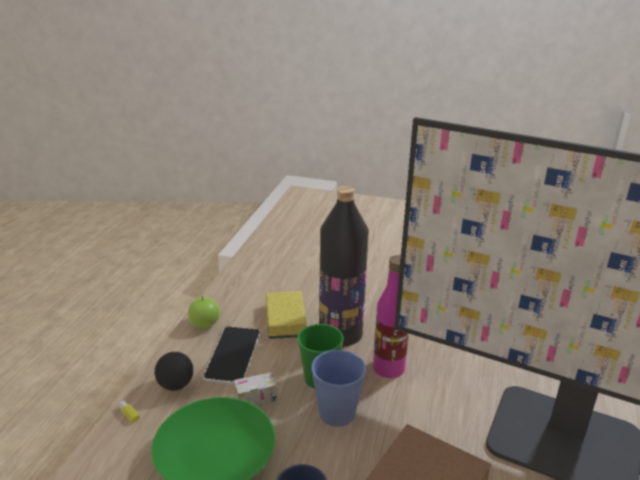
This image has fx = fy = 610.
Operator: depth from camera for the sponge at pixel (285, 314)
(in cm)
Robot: The camera sees the sponge at pixel (285, 314) at a depth of 120.7cm.
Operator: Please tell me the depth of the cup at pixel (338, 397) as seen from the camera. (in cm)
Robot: The distance between the camera and the cup at pixel (338, 397) comes out to 95.2cm.
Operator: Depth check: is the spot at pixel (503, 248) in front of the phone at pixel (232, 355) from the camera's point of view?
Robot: Yes
